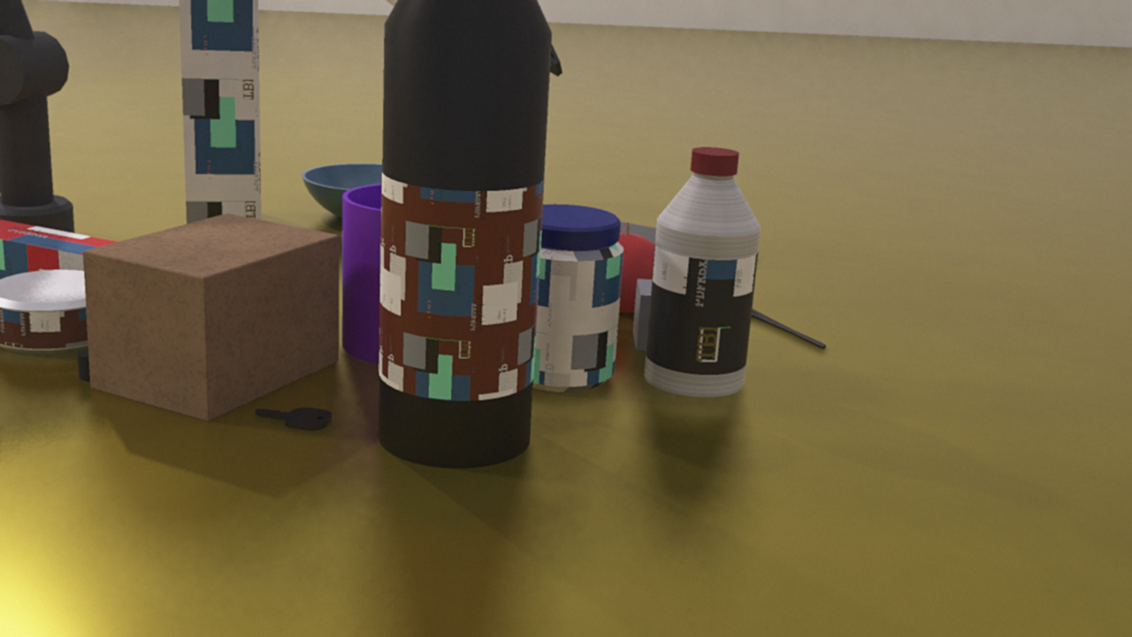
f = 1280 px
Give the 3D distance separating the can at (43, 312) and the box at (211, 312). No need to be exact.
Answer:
16 cm.
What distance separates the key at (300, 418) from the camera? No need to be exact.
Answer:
75 cm.
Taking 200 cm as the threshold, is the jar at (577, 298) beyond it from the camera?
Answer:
No.
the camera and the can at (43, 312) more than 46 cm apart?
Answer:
Yes.
